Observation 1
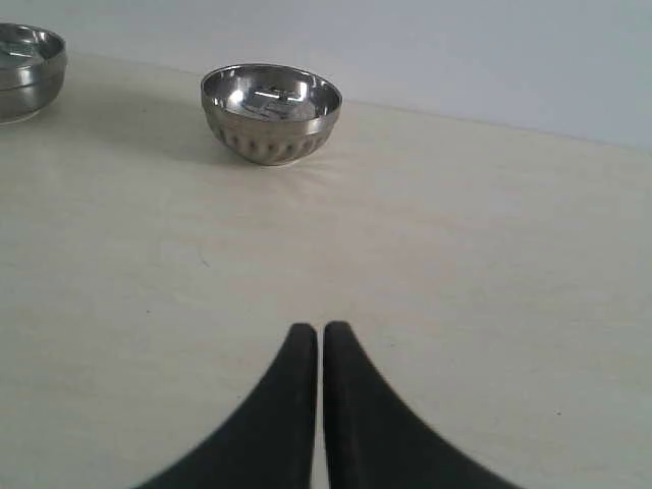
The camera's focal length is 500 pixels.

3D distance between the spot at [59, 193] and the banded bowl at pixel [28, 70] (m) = 0.149
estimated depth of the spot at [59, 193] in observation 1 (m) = 0.408
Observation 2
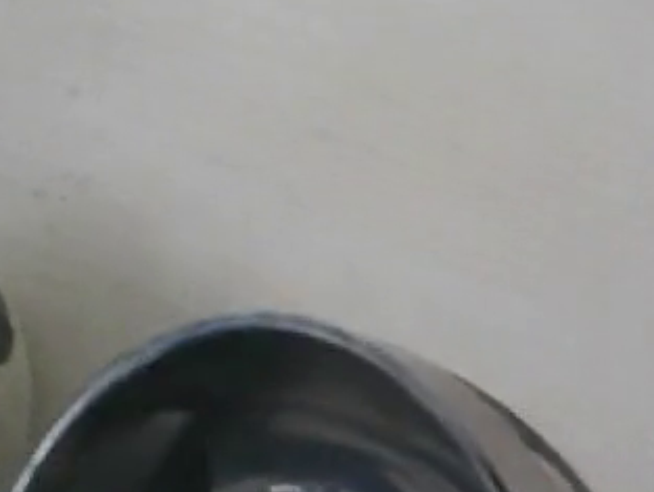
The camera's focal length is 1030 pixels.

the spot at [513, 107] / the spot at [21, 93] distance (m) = 0.146
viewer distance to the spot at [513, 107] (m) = 0.254
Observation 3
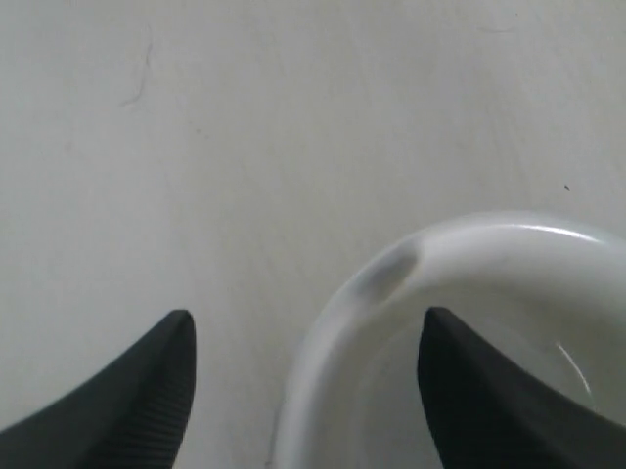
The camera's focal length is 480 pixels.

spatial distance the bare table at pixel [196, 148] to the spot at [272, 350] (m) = 0.079
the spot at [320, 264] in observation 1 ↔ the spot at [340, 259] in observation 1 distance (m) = 0.019
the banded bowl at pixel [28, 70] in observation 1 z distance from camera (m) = 0.474
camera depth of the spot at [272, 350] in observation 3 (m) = 0.163
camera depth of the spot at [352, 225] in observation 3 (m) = 0.177
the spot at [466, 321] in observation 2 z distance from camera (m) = 0.243
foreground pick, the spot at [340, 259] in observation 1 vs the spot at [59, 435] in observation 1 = spot at [59, 435] in observation 1
